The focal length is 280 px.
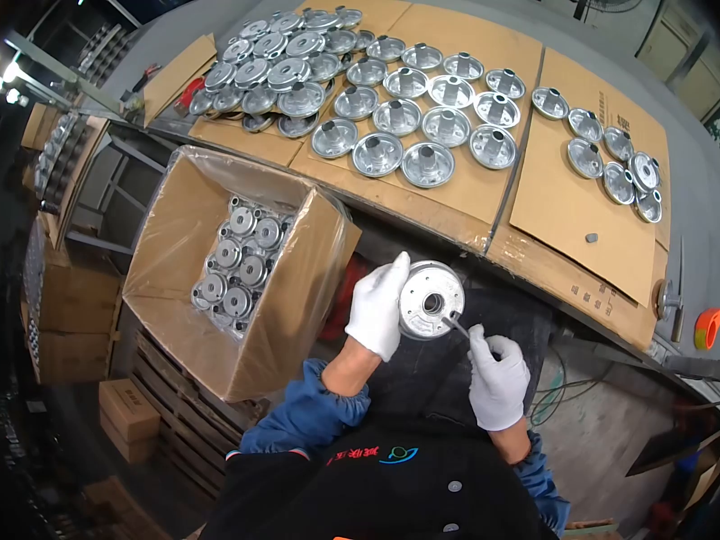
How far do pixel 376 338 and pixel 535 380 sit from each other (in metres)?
0.397

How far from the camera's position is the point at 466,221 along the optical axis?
447 millimetres

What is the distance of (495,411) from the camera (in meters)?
0.259

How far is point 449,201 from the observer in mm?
454

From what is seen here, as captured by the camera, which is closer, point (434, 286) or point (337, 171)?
point (434, 286)

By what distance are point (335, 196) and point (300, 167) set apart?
0.094m

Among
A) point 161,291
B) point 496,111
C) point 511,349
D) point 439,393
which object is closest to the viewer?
point 511,349

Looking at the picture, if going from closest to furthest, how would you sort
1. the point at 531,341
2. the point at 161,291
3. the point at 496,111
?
the point at 496,111
the point at 531,341
the point at 161,291

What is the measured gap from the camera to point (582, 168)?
40.2 cm

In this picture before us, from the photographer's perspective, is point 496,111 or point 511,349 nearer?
point 511,349

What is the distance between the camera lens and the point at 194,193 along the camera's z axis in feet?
2.081

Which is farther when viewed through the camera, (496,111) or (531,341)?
(531,341)

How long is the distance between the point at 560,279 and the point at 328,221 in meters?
0.432

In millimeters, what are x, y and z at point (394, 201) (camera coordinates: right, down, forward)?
(60, -119, 473)

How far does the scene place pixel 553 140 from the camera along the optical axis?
16.52 inches

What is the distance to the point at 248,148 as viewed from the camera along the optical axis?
1.814ft

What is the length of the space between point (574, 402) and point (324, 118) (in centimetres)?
159.0

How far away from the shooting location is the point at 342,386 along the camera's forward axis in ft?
0.985

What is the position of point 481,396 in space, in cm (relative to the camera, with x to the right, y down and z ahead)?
(14.2, 14.9, 27.7)

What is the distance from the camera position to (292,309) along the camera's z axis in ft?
1.613

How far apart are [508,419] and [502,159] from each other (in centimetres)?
43.3

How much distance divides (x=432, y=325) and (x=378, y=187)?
0.280 metres

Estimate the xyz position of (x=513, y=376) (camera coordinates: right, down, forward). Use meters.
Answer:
(0.172, 0.120, 0.259)
